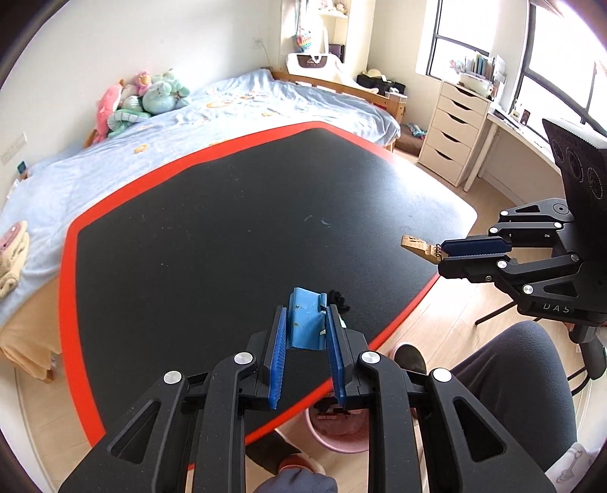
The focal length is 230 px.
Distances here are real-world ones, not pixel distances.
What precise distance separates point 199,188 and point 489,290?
114.3 centimetres

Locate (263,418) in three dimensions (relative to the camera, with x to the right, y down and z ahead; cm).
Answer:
(-3.8, 14.4, 16.9)

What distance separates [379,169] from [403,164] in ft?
0.254

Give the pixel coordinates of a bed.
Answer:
[113,162]

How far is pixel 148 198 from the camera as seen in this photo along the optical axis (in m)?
0.349

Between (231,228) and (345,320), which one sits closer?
(345,320)

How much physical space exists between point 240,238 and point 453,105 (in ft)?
4.986

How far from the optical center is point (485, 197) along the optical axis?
1297 millimetres

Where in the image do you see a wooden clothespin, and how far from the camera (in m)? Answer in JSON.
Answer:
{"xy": [415, 245], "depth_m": 0.156}

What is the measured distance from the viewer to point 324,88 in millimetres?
1051

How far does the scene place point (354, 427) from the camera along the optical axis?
482 mm

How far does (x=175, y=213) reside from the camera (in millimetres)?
324

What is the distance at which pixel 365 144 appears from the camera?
19.83 inches

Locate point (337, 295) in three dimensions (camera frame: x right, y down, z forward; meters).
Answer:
(0.032, 0.040, 0.235)

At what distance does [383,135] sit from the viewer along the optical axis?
82.1cm

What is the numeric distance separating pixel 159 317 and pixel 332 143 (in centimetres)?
48.4

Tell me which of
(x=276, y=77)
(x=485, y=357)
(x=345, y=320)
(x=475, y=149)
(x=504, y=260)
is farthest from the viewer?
(x=276, y=77)

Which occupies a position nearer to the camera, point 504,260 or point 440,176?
point 504,260

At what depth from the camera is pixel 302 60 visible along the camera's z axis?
120.5cm

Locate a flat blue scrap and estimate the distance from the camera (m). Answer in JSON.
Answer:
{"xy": [303, 325], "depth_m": 0.113}
